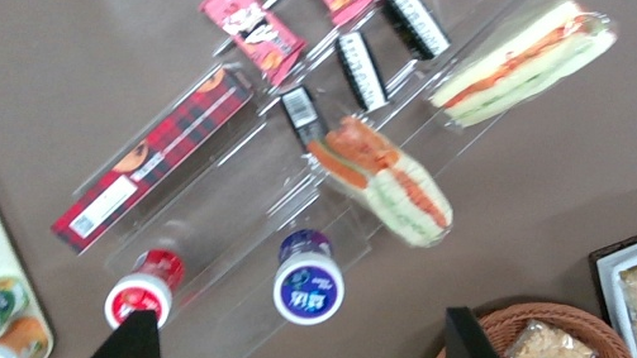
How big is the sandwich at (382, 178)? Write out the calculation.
True size: about 14.1 cm
Edge pixels: (327, 135), (447, 230)
Apparent size = sqrt((447 - 327)^2 + (230 - 135)^2) = 153 px
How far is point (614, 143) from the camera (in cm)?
62.9
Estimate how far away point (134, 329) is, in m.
0.123
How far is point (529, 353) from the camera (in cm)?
62.0
